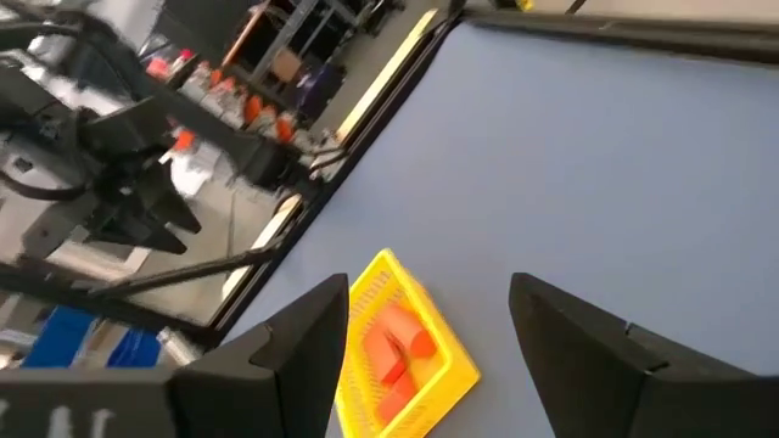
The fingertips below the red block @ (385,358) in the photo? no
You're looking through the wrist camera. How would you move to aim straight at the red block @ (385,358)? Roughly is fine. 0.02m left / 0.19m down
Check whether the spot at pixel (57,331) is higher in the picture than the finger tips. no
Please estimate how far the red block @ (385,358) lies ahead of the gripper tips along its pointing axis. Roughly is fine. ~0.20m
